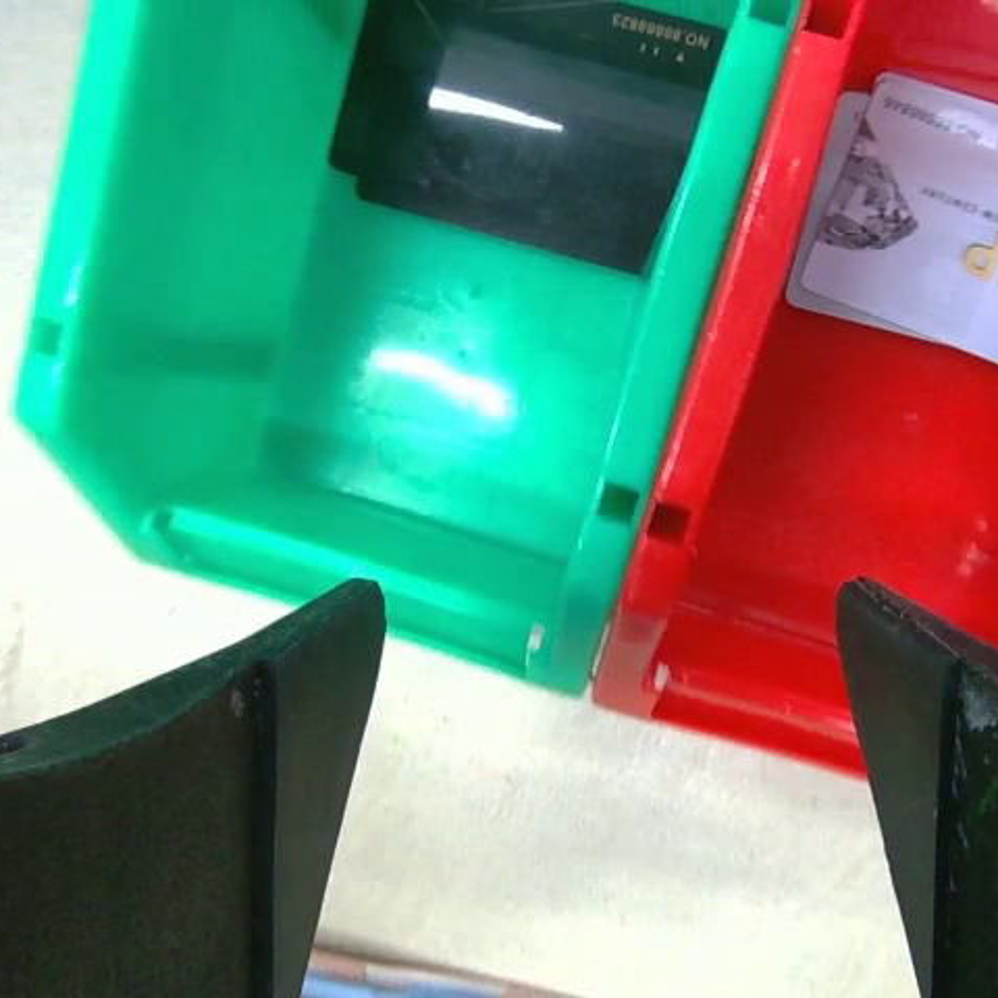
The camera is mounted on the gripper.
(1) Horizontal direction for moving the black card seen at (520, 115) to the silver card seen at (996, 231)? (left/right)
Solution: right
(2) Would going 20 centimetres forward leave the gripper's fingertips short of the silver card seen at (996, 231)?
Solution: nope
